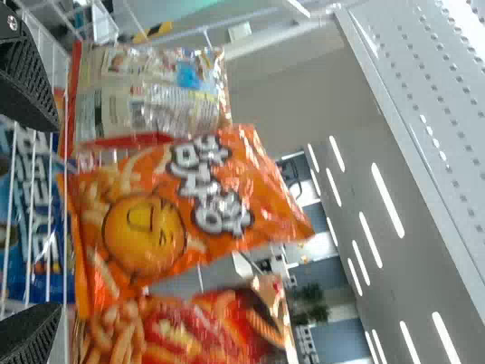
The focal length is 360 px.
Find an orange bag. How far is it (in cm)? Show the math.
Location: (164, 212)
Endpoints: (75, 248), (278, 174)
Span in the image = √((278 − 75)² + (248 − 174)²) = 216 px
Physical span ≈ 21.3 cm
Depth = focal length × physical span ÷ span in the image = 360 × 21.3 ÷ 216 = 35.5 cm
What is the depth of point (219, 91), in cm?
43.0
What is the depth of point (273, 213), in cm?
33.7
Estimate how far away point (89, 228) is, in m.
0.337
